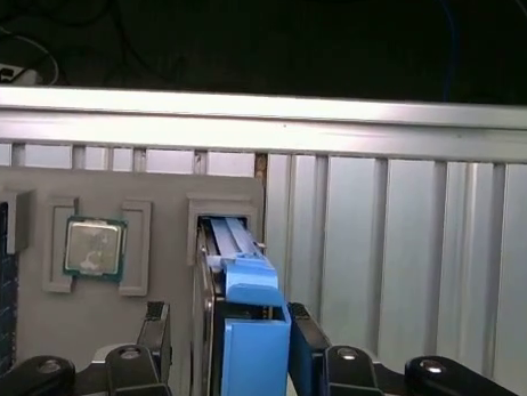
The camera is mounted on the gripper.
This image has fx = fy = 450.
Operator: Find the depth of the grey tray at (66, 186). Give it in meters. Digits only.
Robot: 0.285
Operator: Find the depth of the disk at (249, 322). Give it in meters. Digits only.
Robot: 0.139
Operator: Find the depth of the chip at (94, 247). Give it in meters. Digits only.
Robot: 0.275
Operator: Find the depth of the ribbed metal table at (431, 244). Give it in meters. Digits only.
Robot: 0.299
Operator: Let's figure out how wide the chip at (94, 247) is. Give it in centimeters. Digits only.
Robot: 3.4
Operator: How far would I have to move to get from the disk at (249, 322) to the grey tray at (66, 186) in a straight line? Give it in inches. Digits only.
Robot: 7.1
